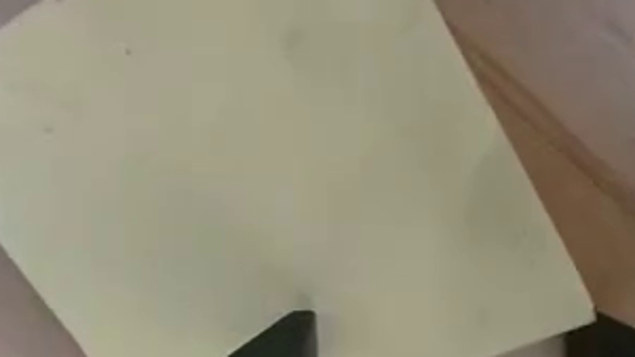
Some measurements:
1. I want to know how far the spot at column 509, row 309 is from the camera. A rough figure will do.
around 0.10m
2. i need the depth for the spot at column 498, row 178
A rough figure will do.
around 0.09m
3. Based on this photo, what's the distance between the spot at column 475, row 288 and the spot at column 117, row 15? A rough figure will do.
around 0.06m
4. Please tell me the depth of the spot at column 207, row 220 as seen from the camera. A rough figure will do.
around 0.10m
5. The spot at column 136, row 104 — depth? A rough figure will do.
around 0.10m
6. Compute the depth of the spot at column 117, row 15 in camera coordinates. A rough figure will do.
around 0.09m
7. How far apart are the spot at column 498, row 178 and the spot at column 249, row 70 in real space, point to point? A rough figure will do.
around 0.04m
